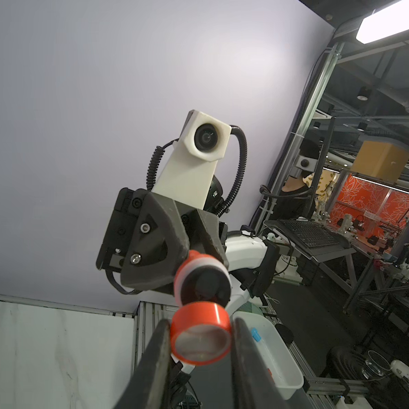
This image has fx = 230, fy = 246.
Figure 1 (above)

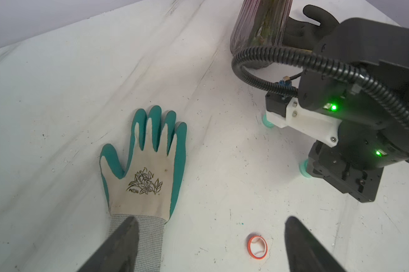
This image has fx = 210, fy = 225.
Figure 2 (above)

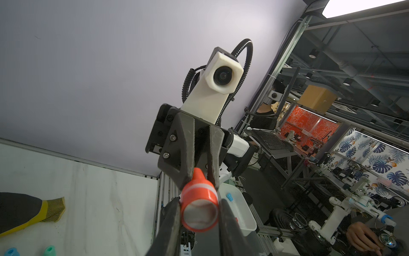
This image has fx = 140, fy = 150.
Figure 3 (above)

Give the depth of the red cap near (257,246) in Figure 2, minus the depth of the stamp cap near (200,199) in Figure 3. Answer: 7.8 in
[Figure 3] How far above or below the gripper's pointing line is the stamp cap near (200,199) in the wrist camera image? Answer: Up 0.6 in
